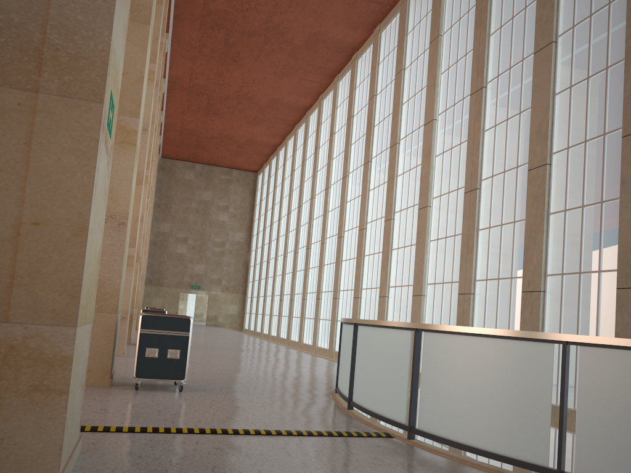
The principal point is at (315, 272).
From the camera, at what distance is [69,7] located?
16.4ft

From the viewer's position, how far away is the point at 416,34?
79.9 feet

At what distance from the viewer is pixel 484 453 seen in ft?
22.9

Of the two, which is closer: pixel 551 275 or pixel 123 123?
pixel 123 123

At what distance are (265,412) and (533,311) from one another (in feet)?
28.5

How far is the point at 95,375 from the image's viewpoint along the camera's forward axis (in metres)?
11.0

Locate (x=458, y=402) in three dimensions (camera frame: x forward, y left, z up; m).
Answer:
(7.42, -1.95, -1.77)

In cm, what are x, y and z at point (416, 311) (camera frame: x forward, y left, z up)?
(2125, -395, -155)

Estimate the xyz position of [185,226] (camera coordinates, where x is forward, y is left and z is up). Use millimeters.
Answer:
(58116, 13825, 4894)

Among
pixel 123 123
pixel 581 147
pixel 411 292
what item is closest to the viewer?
pixel 123 123

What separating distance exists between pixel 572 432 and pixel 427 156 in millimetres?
12195

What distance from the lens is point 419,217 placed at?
21.9 metres

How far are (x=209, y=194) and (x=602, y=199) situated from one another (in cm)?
4996

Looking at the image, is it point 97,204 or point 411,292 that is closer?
point 97,204

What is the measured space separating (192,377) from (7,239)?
368 inches

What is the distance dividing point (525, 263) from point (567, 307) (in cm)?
195

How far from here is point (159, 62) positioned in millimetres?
24703

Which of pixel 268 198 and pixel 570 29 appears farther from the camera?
pixel 268 198

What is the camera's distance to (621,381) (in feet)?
19.4

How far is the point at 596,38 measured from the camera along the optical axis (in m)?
13.8

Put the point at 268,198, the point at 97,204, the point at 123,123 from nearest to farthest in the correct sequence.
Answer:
the point at 97,204
the point at 123,123
the point at 268,198

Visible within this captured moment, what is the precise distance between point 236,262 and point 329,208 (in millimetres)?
27385

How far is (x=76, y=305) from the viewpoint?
4.88 metres
